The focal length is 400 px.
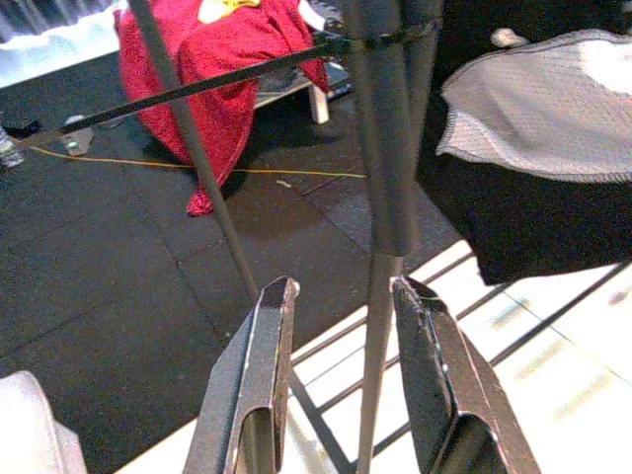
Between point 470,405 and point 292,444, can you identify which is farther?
point 292,444

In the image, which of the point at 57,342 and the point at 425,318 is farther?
the point at 57,342

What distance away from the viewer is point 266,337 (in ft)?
0.27

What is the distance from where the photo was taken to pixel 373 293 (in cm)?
24.4

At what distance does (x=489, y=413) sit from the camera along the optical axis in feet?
0.22

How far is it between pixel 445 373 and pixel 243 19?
1374 millimetres

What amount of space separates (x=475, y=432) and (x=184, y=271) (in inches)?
46.97

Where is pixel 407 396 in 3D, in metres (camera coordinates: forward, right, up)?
(0.093, 0.021, -0.037)

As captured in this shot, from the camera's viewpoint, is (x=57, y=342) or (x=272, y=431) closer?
(x=272, y=431)

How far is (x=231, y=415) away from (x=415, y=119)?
13.3 centimetres

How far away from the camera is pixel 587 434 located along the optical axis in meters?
0.77

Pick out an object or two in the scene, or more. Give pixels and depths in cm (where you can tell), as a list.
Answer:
- pale mesh garment (553,110)
- post (380,147): 15.6 cm

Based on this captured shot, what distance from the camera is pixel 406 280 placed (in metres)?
0.11

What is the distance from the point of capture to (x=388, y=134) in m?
0.15

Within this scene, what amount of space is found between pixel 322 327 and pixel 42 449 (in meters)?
0.59

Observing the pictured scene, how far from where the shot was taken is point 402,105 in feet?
0.48

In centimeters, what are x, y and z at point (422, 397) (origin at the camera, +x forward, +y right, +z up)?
(8.2, 2.1, -3.3)

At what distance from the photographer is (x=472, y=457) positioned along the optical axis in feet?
0.23
